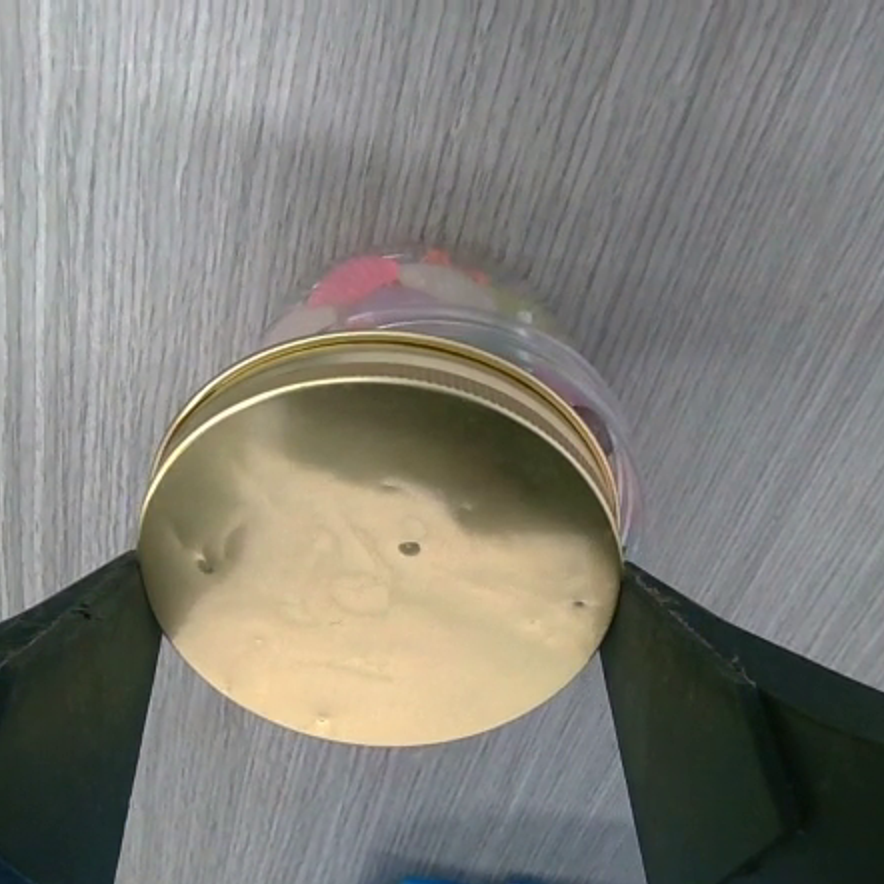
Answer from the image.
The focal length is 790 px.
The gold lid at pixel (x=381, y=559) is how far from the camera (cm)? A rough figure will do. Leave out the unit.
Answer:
13
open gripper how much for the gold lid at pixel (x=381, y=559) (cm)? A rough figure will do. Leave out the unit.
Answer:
8
